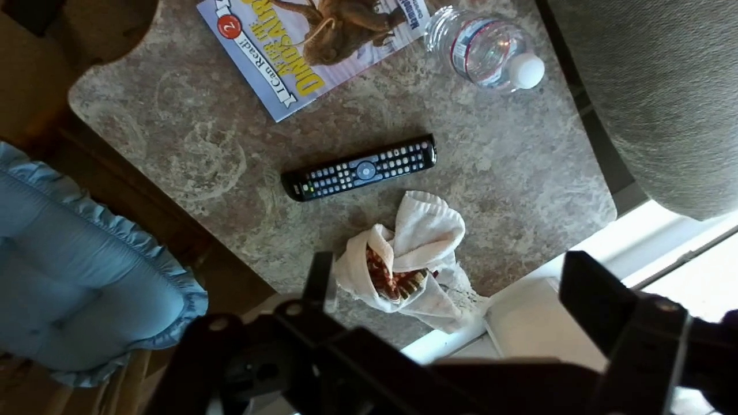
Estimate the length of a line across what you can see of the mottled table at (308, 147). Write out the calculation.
Physical size ≈ 65.8 cm
Edges: (114, 147), (590, 147)
Size in the image = 590 - 114 = 476 px
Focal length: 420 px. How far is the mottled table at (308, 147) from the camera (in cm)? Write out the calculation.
Distance from the camera = focal length × physical size / size in the image = 420 × 65.8 / 476 = 58.1 cm
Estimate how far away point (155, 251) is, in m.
0.724
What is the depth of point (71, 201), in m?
0.658
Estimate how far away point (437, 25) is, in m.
0.474
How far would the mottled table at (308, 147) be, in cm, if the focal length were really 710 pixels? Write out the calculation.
Distance from the camera = focal length × physical size / size in the image = 710 × 65.8 / 476 = 98.1 cm
